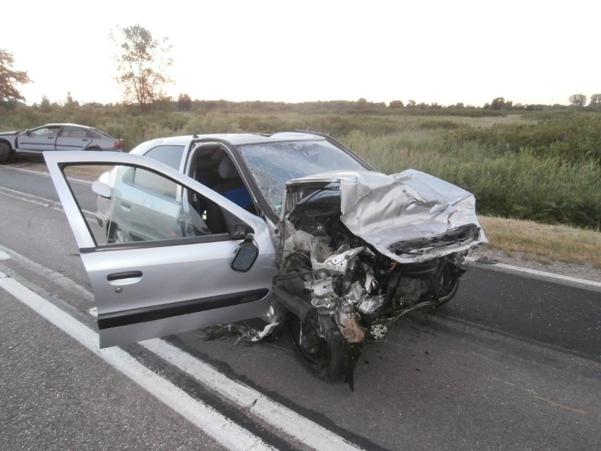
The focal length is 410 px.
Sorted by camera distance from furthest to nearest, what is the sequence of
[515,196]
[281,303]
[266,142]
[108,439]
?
[515,196] → [266,142] → [281,303] → [108,439]

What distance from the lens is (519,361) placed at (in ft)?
9.98

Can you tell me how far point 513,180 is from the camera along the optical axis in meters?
8.74

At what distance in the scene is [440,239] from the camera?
2680 mm

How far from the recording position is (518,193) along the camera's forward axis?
8461 millimetres

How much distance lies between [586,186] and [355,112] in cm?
4143

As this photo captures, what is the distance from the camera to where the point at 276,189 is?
140 inches

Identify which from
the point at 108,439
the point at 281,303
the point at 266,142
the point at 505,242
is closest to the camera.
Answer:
the point at 108,439

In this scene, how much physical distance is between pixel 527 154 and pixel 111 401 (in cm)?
1097

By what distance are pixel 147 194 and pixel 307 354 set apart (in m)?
1.79

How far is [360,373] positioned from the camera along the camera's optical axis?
2.91 m

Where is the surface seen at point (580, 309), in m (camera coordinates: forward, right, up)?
(3.83, 2.63, -0.79)

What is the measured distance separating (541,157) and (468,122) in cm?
1882

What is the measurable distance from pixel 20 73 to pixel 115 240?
2748 centimetres

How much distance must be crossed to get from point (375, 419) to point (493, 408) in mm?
760

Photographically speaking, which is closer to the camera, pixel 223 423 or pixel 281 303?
pixel 223 423

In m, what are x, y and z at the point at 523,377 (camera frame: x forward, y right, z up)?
(2.85, 1.56, -1.06)

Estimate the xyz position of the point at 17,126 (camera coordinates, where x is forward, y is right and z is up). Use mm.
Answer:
(25250, -17553, 6121)

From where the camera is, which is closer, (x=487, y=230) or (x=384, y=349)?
(x=384, y=349)

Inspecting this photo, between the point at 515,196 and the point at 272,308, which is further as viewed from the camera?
the point at 515,196

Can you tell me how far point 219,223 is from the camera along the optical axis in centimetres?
304

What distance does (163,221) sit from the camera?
3.06 metres

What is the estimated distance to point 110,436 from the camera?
2326mm
